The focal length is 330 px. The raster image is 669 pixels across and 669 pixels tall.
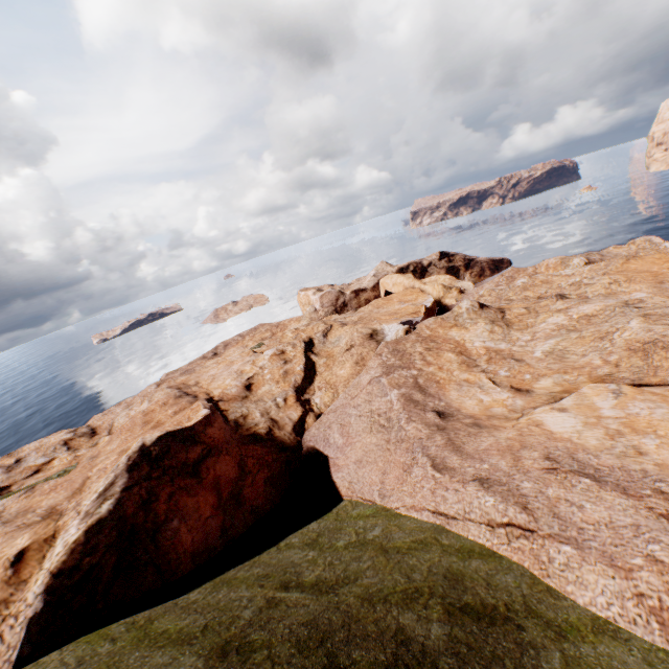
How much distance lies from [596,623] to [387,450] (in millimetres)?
13633

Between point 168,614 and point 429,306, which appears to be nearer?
point 168,614

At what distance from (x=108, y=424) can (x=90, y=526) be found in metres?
31.3

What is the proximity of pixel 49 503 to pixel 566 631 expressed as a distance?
2524 cm

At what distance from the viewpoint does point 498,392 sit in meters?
25.0

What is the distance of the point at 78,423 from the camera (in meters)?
74.6

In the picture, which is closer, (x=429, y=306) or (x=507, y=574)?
(x=507, y=574)

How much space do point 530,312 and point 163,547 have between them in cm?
3777

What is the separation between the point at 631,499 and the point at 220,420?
23.3m

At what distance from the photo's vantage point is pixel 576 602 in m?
11.9

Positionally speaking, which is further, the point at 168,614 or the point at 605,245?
the point at 605,245

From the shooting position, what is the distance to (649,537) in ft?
39.8

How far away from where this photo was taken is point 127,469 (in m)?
16.8

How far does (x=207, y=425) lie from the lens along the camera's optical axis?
23109mm

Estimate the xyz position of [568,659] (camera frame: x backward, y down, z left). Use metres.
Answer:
(-10.05, 9.75, -7.02)

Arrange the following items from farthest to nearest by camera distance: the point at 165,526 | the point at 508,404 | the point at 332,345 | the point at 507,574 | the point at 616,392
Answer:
the point at 332,345
the point at 508,404
the point at 616,392
the point at 165,526
the point at 507,574

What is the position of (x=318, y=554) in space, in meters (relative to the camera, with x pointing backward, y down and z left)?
(-15.55, 10.23, 0.75)

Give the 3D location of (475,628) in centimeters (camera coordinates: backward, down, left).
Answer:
(-1079, 949, -453)

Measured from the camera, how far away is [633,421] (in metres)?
17.7

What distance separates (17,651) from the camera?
10.2 meters

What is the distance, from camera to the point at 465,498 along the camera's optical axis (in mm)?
16516

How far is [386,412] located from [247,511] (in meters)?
11.8

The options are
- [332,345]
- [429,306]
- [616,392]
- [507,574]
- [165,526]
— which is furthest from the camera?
[429,306]
